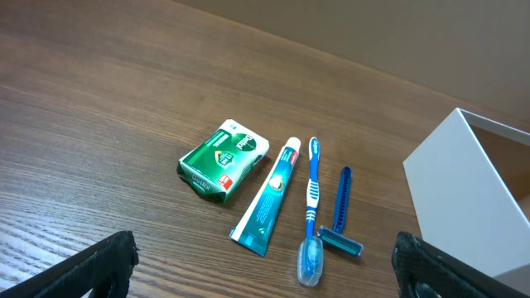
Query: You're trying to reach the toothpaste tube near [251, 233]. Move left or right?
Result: left
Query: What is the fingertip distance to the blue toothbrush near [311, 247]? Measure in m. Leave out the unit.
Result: 0.151
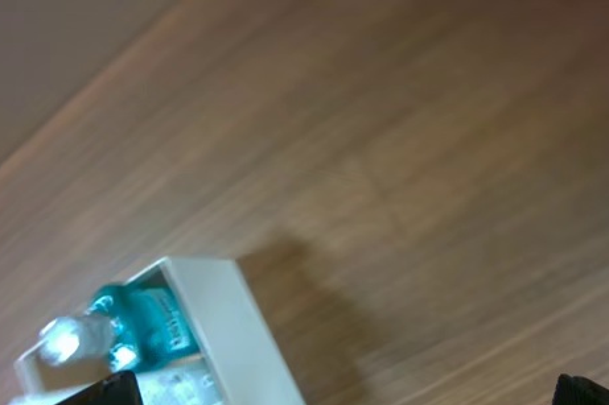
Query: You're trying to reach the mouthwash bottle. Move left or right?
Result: left
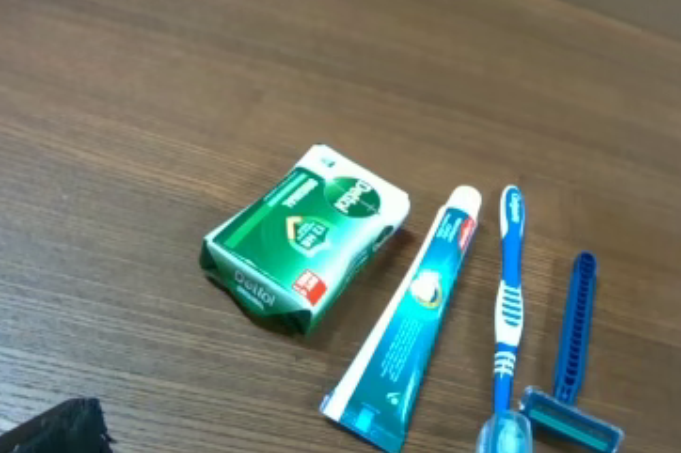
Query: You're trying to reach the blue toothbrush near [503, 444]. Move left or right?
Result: right
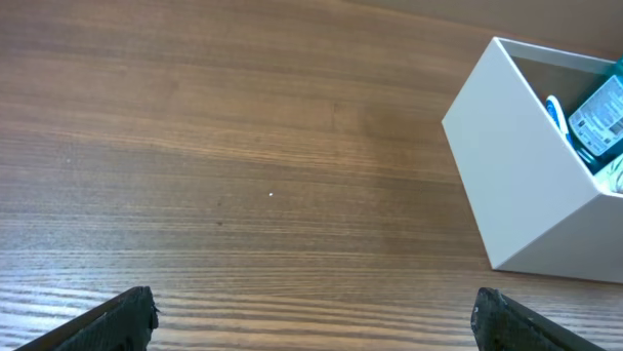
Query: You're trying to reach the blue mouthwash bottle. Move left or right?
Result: right
